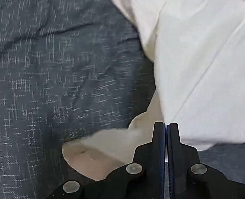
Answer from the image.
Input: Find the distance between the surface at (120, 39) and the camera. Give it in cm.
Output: Roughly 28.2 centimeters.
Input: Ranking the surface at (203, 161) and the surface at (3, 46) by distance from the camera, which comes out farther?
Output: The surface at (203, 161).
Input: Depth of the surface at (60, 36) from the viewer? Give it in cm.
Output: It's 24.8 centimeters away.
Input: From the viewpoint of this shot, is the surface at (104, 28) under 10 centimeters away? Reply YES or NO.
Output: NO.
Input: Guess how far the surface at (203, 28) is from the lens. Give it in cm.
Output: The camera is 32.2 centimeters from the surface at (203, 28).
